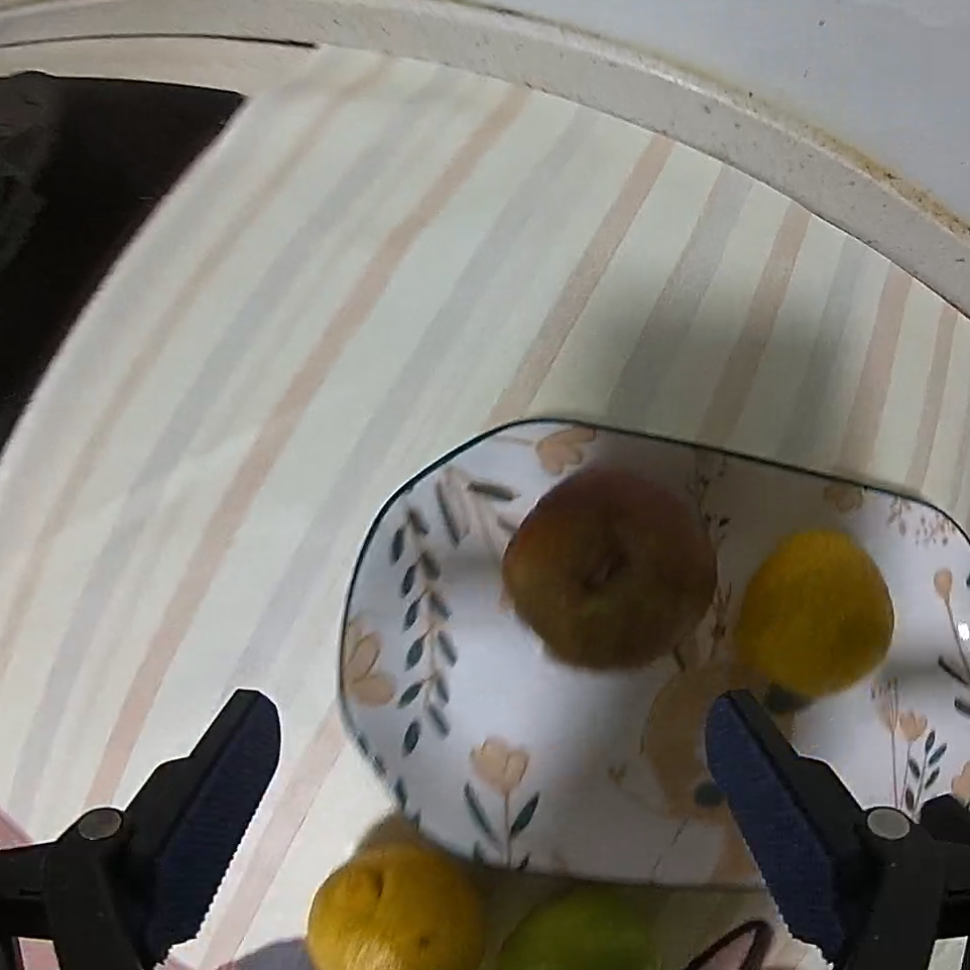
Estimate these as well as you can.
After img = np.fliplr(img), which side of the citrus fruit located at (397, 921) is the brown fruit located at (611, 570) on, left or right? left
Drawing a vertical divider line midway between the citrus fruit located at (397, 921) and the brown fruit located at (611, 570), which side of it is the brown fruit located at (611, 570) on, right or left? right
